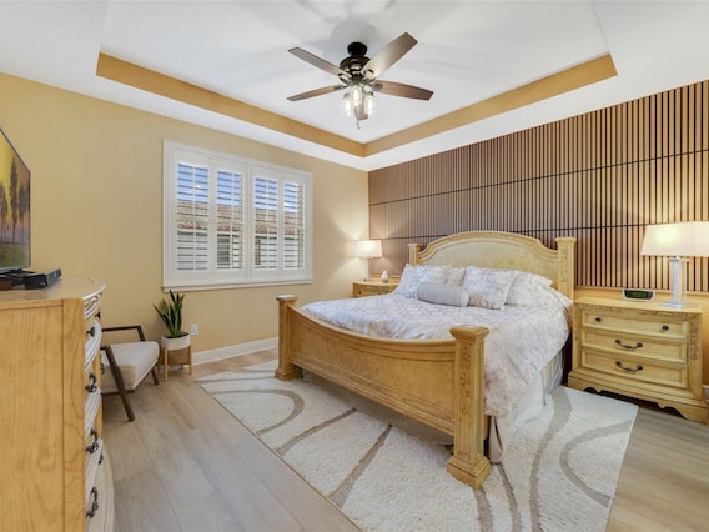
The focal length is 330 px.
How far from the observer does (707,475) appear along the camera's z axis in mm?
1824

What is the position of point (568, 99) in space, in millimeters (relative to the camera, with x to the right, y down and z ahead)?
(2044, -1587, 3087)

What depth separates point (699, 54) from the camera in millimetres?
2344

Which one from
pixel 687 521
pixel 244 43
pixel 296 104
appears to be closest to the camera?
pixel 687 521

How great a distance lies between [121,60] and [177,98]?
18.8 inches

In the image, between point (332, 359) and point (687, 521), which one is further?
point (332, 359)

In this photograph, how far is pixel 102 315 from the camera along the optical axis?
10.9 ft

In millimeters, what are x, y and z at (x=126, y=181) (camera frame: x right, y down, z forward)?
(-2306, -854, 3465)

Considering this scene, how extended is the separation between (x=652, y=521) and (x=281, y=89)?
420 cm

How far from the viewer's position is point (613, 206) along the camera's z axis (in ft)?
10.6

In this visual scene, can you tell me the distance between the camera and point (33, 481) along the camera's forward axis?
3.60 ft

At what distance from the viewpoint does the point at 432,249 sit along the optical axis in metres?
4.66

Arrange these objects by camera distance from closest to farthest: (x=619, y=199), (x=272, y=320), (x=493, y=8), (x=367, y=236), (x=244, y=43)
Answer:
(x=493, y=8) → (x=244, y=43) → (x=619, y=199) → (x=272, y=320) → (x=367, y=236)

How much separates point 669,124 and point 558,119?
0.96m

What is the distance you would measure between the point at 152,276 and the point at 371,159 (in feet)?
10.9

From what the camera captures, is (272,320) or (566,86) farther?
(272,320)

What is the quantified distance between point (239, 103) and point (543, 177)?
354 centimetres

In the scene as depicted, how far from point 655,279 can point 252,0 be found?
13.3 feet

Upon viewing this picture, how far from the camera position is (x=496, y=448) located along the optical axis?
1.96 metres

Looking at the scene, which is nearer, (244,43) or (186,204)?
(244,43)

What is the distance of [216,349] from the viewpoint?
4.06m

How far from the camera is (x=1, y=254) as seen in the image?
1522 millimetres

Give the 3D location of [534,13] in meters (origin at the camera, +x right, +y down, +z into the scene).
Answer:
(1.26, -1.77, 2.28)
